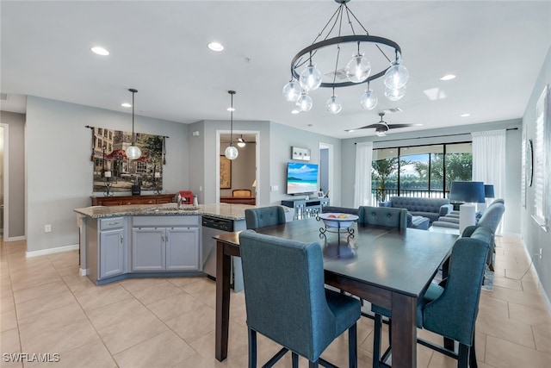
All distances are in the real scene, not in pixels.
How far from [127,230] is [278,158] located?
370 centimetres

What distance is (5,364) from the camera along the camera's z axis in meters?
1.85

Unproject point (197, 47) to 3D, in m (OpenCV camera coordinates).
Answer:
(-0.81, -1.42, 2.74)

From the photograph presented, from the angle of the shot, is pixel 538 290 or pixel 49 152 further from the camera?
pixel 49 152

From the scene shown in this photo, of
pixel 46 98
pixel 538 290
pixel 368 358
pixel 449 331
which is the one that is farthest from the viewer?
pixel 46 98

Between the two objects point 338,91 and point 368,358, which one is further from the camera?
point 338,91

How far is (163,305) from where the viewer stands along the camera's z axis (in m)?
2.71

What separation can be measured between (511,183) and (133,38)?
25.0ft

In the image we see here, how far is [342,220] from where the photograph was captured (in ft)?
6.58

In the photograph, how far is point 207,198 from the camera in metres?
5.95

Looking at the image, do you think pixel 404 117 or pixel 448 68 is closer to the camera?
pixel 448 68

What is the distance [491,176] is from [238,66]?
6294 millimetres

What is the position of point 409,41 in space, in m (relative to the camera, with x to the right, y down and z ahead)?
(1.31, -1.39, 2.58)

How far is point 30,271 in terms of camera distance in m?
3.65

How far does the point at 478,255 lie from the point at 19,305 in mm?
3973

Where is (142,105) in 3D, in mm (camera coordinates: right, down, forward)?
(-2461, -1450, 4863)

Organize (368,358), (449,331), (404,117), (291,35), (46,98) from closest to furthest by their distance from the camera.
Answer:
(449,331) < (368,358) < (291,35) < (46,98) < (404,117)

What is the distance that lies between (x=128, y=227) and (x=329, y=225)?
2.66 meters

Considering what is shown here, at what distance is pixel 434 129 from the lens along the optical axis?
22.9ft

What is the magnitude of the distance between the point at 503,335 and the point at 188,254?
3.28 meters

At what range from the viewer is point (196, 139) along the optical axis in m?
6.14

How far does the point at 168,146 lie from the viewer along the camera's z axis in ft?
19.9

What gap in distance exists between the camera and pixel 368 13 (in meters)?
2.12
